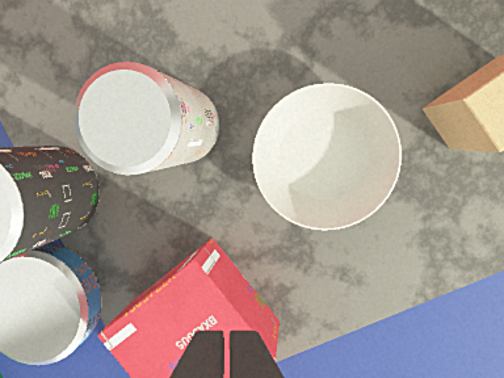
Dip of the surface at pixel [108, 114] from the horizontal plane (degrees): 0
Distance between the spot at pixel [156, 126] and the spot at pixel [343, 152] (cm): 16.2
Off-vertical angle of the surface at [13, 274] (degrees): 90
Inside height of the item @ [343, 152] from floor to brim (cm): 3.5
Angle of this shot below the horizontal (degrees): 83
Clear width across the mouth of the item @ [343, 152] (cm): 8.8
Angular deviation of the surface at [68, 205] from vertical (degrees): 0
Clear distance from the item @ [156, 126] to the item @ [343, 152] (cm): 2.8
